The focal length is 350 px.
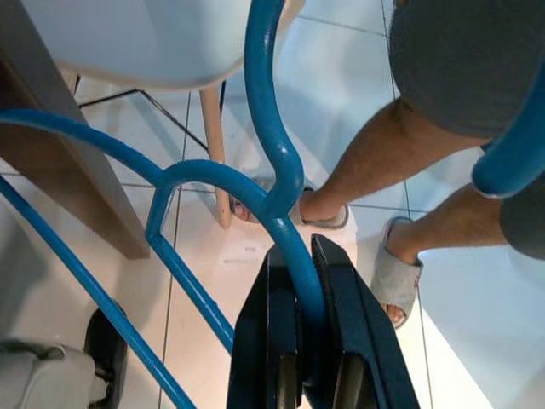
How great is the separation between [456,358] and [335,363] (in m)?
0.867

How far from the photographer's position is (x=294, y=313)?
7.2 cm

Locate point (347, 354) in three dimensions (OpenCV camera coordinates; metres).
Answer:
(0.015, 0.029, 0.065)

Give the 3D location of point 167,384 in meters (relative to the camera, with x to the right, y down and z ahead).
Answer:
(-0.044, 0.080, 0.150)

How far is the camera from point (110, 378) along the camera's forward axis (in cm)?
57.0

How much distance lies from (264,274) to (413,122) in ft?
1.126

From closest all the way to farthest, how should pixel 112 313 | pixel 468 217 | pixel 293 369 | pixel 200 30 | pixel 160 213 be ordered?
pixel 293 369 → pixel 160 213 → pixel 112 313 → pixel 200 30 → pixel 468 217

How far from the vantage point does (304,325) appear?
0.249 ft

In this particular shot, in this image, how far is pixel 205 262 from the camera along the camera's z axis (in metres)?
0.703

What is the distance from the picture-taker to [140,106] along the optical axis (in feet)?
2.522

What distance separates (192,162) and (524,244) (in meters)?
0.437

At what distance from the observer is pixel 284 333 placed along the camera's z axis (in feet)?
0.222

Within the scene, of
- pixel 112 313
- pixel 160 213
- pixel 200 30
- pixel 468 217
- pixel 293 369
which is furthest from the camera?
pixel 468 217

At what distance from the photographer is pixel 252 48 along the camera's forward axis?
64mm

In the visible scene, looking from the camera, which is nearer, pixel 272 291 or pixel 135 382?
pixel 272 291

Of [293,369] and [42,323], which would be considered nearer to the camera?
[293,369]

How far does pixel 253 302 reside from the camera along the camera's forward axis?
0.077 m

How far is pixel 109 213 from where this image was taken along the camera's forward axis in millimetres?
389

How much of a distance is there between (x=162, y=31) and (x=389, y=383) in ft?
1.251

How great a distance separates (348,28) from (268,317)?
106.3 centimetres

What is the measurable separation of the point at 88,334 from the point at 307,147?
0.592 m

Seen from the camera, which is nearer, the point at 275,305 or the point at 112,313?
the point at 275,305

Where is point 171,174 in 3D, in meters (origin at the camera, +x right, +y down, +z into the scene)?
(-0.027, -0.007, 0.096)
